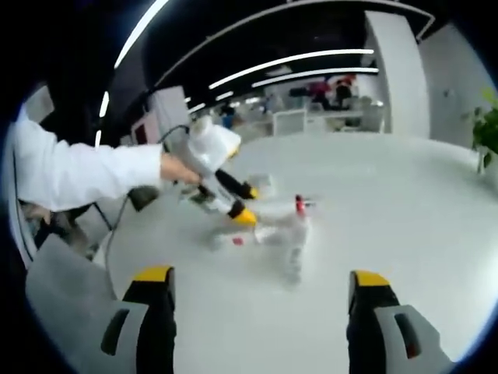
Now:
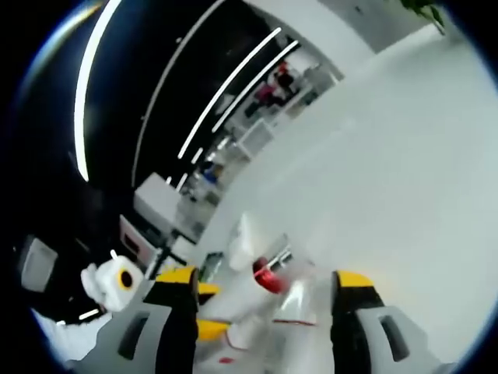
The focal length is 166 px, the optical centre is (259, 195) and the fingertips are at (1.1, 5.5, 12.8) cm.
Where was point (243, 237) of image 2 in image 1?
[271, 187]
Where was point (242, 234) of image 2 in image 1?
[271, 186]
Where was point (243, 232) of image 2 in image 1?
[271, 184]
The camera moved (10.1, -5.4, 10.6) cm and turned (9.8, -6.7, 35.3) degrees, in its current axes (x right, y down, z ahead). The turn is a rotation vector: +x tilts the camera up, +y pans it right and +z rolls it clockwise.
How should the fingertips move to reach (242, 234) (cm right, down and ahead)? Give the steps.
Same point in image 1: (271, 186)
Lens distortion: small
Without the rotation = (271, 186) rotated by (-9.8, 6.7, -35.3) degrees = (291, 202)
Parallax in x = 291 - 242 = 49 px
Pixels from centre = 291 - 259 = 32 px
Depth = (focal length × move right - pixels from centre × move ahead) / parallax = (166 × 10.1 - 32 × 10.6) / 49 = (1676.6 - 339.2) / 49 = 1337.4 / 49 = 27.3 cm
Right of the camera ≈ -2.9 cm
Down from the camera ≈ 6.7 cm
From the fingertips = (right, down, depth) - fingertips = (-2.9, 6.7, 27.3) - (1.1, 5.5, 12.8) = (-4.0, 1.2, 14.5) cm
Is that point where the fingertips would close? no
